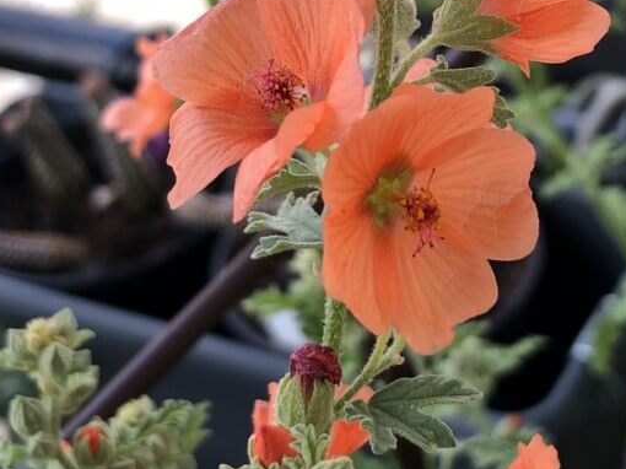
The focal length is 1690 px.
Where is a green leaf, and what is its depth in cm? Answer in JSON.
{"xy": [411, 411], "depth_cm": 24.4}
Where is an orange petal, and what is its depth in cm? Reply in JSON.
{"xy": [308, 16], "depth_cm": 23.6}
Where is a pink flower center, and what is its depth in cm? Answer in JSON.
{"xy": [421, 216], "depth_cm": 23.9}
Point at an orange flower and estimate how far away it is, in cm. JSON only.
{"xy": [263, 75], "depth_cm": 24.5}
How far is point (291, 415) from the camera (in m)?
0.241
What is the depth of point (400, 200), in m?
0.240
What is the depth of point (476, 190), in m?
0.236
